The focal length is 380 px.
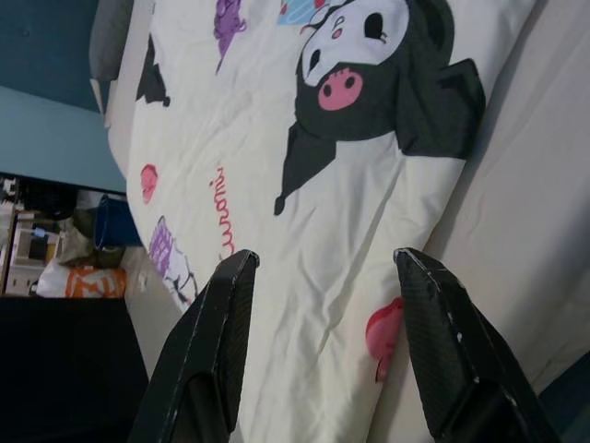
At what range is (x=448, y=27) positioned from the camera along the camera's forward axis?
0.868ft

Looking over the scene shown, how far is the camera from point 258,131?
15.57 inches

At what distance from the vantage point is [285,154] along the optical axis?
348 millimetres

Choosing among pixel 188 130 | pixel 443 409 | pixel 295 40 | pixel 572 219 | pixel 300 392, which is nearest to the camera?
pixel 443 409

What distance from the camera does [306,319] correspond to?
1.009 ft

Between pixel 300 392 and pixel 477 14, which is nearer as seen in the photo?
pixel 477 14

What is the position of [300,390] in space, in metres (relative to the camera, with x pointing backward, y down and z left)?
(-0.309, 0.135, -0.001)

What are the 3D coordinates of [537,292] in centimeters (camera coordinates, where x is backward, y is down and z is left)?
(-23.6, 4.2, -15.0)

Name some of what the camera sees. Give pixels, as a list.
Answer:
- teal wall (46, 55)

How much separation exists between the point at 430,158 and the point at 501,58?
0.252 ft

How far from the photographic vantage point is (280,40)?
0.382 meters

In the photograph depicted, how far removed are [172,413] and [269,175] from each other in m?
0.313

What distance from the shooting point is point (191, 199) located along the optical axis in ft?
1.669

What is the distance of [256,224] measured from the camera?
1.223 ft

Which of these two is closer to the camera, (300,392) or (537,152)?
(537,152)

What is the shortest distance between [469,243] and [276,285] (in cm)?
16.2

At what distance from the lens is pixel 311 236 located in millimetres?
309

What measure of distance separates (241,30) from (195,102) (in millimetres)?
127
